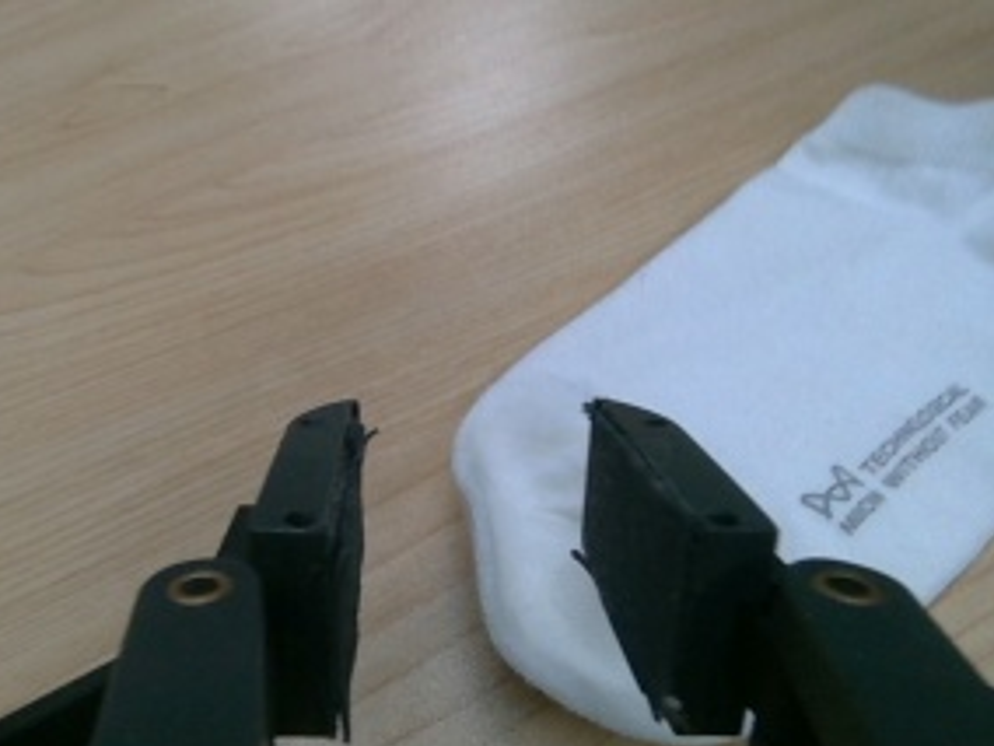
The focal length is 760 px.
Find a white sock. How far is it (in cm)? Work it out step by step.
Location: (876, 330)
Endpoints: (697, 224), (968, 563)
Size in pixels = √((968 - 697)² + (563 - 224)²) = 434 px
Physical size ≈ 8.8 cm
Depth = focal length · physical size / size in pixels = 760 · 8.8 / 434 = 15.4 cm
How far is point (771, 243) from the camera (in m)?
0.171
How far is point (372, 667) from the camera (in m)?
0.129
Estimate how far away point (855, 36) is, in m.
0.207
